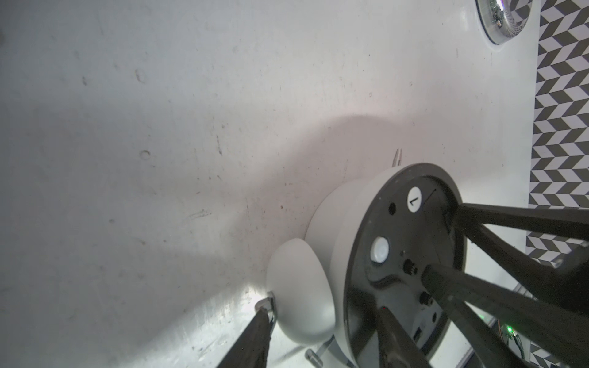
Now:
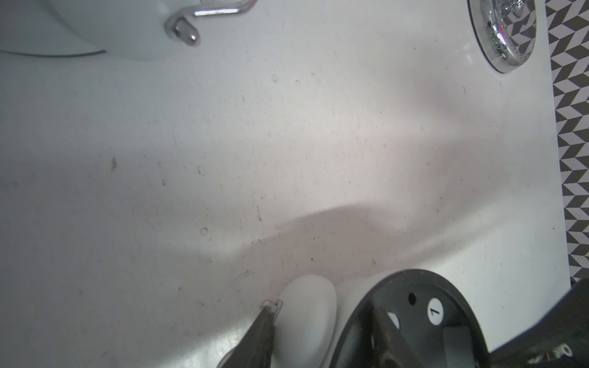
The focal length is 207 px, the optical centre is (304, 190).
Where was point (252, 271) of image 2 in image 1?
[209, 211]
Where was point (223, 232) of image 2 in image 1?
[172, 161]
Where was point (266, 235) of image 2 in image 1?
[228, 172]
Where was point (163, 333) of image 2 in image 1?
[88, 273]
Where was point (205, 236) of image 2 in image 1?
[148, 162]
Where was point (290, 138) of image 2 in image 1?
[262, 61]
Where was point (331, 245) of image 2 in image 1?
[304, 194]
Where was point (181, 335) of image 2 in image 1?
[114, 277]
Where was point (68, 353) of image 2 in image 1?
out of view
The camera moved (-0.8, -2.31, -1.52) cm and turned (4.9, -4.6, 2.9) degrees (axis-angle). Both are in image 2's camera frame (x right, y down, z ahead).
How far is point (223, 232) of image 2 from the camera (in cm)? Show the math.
Same point in image 1: (172, 161)
Lens distortion: small
Corrected for the turn = (172, 161) rotated by (-4.9, 4.6, -2.9) degrees = (194, 186)
Shift in y = 186 - 232 = -46 px
Pixels from centre = 186 - 190 = -4 px
Depth = (focal length · move down - pixels from centre · move ahead) / shift = (207 · (-2.31) - (-4) · (-1.52)) / (-46) = (-478.17 - 6.08) / (-46) = -484.25 / (-46) = 10.5 cm
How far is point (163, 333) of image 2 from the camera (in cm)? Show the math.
Same point in image 1: (88, 273)
Lens distortion: small, but non-square pixels can throw off triangulation
Depth by eye ≈ 9.9 cm
